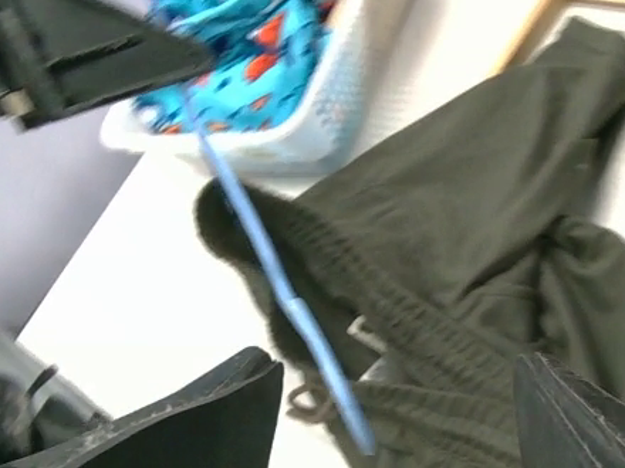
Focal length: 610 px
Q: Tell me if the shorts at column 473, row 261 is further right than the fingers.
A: yes
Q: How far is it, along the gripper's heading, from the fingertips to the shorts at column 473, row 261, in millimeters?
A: 200mm
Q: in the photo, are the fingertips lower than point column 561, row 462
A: no
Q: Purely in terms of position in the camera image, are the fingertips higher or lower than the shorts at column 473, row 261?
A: lower
